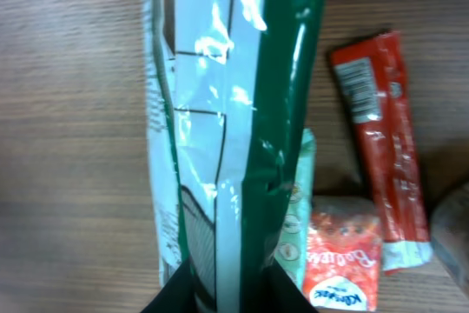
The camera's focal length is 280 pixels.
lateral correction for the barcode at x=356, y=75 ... Right by 0.06m.
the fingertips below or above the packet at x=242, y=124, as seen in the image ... Below.
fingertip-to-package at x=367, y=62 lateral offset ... Right by 0.07m.
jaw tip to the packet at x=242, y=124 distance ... 0.05m.
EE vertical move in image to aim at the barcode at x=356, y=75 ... Up.
